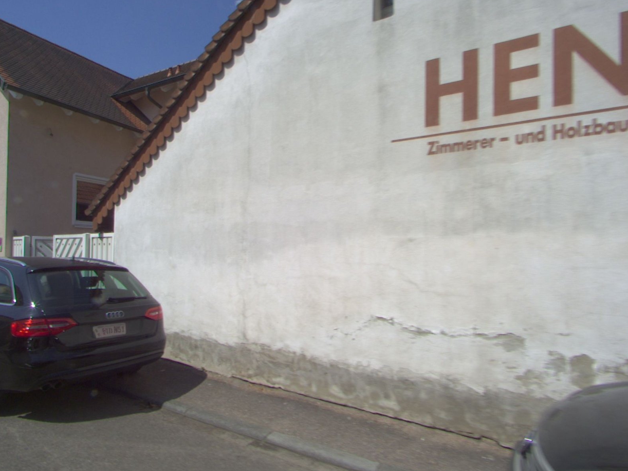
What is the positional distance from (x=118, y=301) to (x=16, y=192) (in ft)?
24.6

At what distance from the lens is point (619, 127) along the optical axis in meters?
2.89

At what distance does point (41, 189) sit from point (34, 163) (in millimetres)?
632

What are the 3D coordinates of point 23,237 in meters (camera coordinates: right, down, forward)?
(-6.64, 0.04, 8.56)

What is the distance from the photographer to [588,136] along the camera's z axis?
117 inches

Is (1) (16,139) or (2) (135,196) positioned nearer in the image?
(2) (135,196)

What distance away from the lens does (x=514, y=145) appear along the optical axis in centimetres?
325

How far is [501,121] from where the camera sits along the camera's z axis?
130 inches

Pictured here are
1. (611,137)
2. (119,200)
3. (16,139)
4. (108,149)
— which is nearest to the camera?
(611,137)

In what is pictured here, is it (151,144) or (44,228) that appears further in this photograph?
(44,228)

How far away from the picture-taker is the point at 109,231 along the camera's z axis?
6.71m

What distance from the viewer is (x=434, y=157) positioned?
3555 millimetres

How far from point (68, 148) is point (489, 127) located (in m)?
10.7

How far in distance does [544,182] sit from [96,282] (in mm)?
4879

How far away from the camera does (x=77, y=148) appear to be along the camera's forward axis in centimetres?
1048

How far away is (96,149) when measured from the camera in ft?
36.0

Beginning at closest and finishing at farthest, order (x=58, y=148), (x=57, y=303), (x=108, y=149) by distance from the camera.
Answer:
(x=57, y=303) → (x=58, y=148) → (x=108, y=149)

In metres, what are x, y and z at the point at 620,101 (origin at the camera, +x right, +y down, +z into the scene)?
(2.19, -0.92, 2.92)

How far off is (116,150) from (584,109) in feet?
38.6

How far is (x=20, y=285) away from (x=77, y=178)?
822cm

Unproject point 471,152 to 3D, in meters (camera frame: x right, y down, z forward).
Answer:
(1.34, -0.68, 3.42)

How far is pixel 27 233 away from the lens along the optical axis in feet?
30.6

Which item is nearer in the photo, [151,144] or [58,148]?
[151,144]
